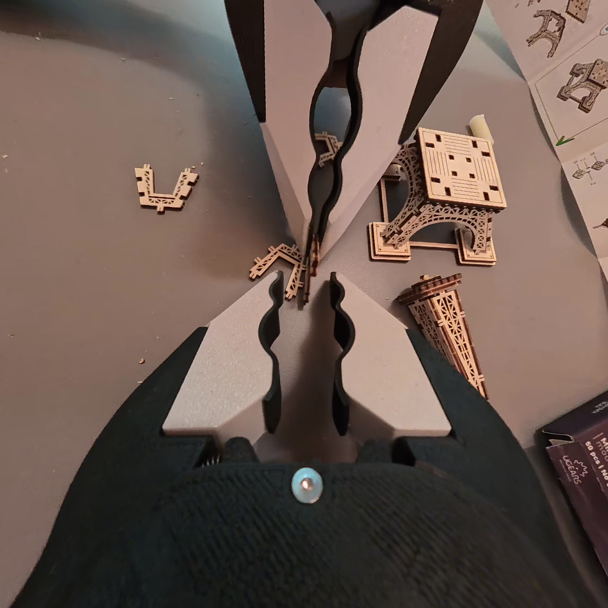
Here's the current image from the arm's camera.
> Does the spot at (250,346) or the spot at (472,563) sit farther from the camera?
spot at (250,346)
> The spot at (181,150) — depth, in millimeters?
169
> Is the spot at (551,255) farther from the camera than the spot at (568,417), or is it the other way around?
spot at (551,255)
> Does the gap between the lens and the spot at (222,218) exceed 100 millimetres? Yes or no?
yes
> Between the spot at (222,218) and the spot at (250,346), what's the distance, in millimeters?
104
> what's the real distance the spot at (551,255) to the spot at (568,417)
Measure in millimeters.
106
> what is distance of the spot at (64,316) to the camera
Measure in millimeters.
136
